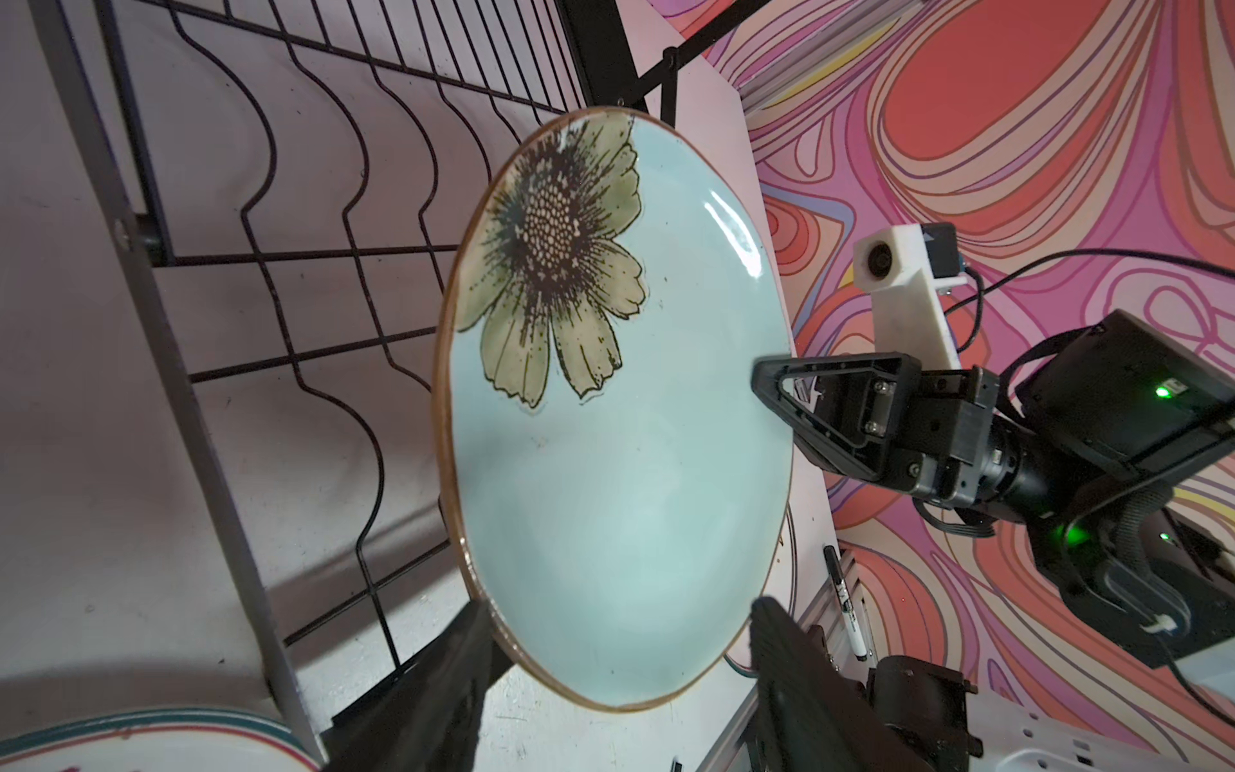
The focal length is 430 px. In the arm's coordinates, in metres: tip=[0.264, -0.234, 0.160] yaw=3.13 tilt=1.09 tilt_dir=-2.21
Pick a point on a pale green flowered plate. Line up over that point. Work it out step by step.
Pale green flowered plate: pixel (615, 448)
Where the gripper would land: (521, 613)
Offset right in the picture: about 0.038 m
Offset up in the picture: about 0.046 m
Picture right, in the arm's axes = (cos(yaw), sin(yaw)) = (cos(3.13), sin(3.13)) = (-1.000, 0.012)
Picture up, in the arm's axes = (-sin(yaw), cos(yaw)) = (-0.012, -1.000)
Move = offset right * picture right + offset up * picture up = 0.038 * (-1.000, 0.012) + 0.046 * (-0.012, -1.000) = (-0.039, -0.046) m
Goal = tip + move = (0.264, -0.234) + (-0.039, -0.046) = (0.225, -0.280) m
Length of the move = sqrt((-0.039)^2 + (-0.046)^2) = 0.060 m
Lined up before moving (within 0.02 m)? 0.060 >= 0.02, so no
